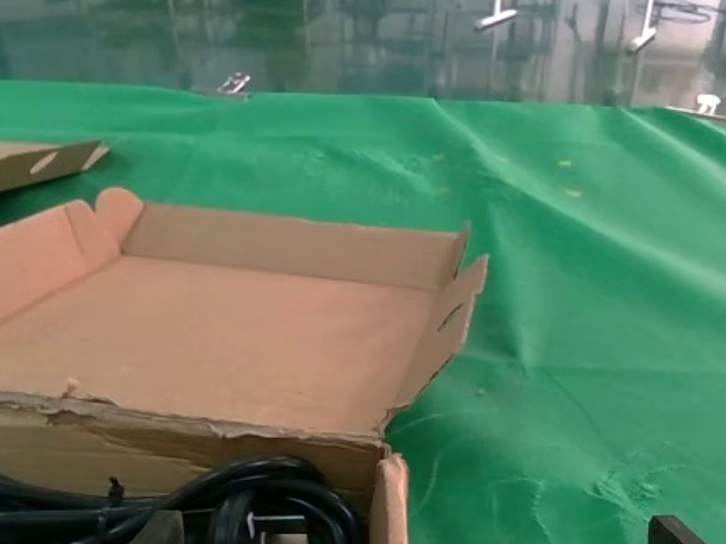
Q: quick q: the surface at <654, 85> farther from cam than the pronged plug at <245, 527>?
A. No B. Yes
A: B.
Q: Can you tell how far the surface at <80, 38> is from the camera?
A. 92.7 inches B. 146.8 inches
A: B.
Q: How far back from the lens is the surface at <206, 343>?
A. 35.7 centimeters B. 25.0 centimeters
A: A.
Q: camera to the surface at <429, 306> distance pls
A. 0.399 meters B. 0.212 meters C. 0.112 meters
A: A.
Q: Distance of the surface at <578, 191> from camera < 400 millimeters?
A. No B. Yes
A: A.
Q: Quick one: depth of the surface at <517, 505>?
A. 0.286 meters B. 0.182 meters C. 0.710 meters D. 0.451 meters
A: A.
